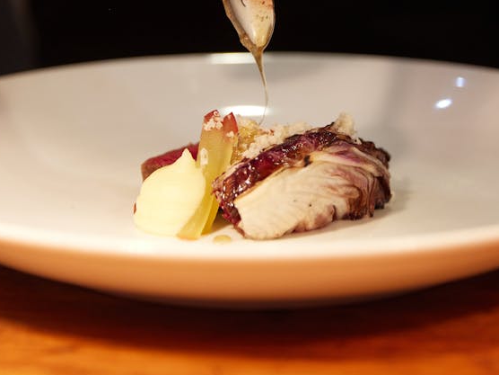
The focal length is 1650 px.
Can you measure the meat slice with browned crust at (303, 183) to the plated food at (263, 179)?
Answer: 0.014 m
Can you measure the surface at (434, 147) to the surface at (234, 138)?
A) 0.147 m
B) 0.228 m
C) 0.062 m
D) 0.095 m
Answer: D
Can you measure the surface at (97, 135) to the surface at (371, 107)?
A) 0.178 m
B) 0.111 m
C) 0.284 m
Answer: B
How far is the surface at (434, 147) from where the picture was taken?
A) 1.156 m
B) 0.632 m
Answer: B
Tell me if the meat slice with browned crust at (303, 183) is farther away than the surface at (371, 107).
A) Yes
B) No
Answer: B
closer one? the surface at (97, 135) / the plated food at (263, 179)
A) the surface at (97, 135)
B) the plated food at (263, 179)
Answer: B
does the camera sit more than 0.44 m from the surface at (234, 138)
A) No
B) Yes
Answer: B
